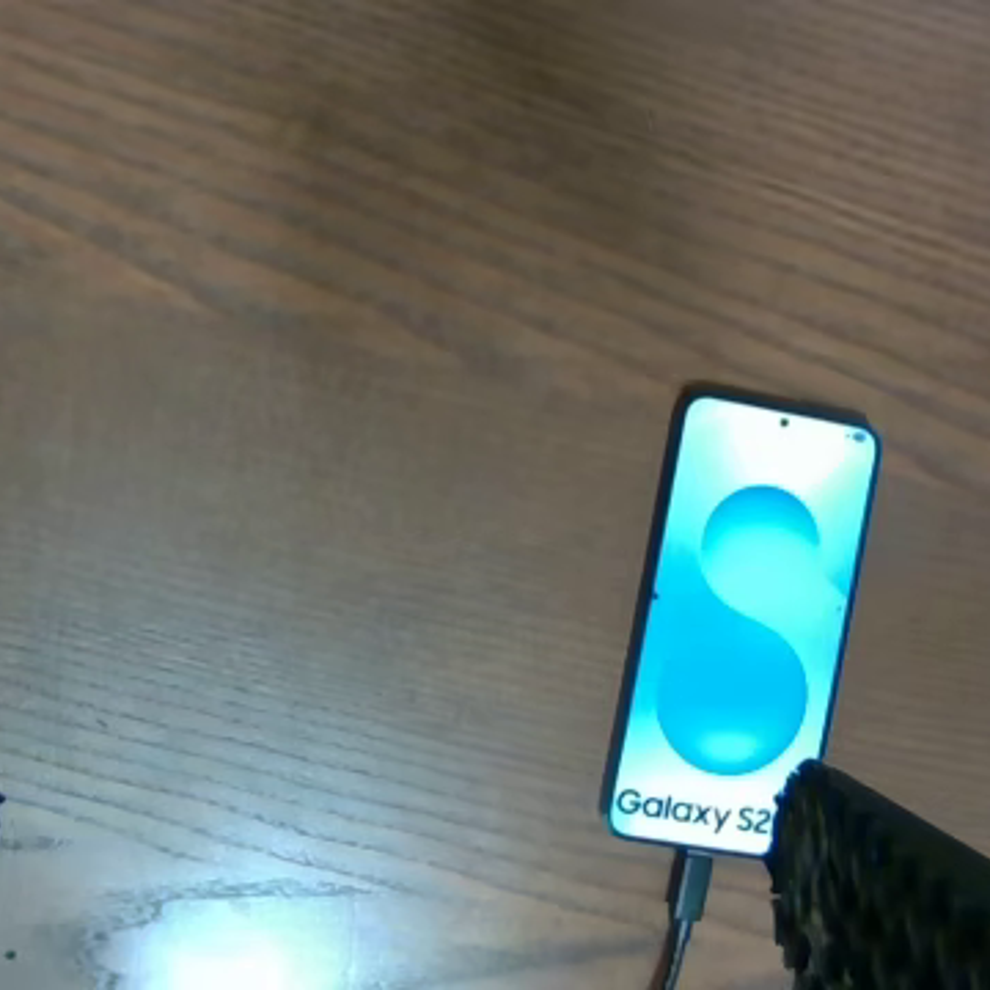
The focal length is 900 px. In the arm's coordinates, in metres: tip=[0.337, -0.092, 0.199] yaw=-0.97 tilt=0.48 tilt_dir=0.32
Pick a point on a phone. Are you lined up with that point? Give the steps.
Phone: pixel (771, 457)
Going straight down, the gripper lands at: (297, 597)
Gap right in the image ≈ 0.162 m
Gap up in the image ≈ 0.049 m
Image right, in the arm's axes = (cos(yaw), sin(yaw)) = (cos(-0.97), sin(-0.97)) = (0.565, -0.825)
Image up, in the arm's axes = (-sin(yaw), cos(yaw)) = (0.825, 0.565)
Move = gap right × image right + gap up × image up = 0.162 × (0.565, -0.825) + 0.049 × (0.825, 0.565) = (0.132, -0.106) m
New position = tip + move = (0.337, -0.092) + (0.132, -0.106) = (0.469, -0.198) m
Distance to move = √(0.132² + (-0.106)²) = 0.169 m
Lined up (within 0.02 m)? 0.169 ≥ 0.02, so no
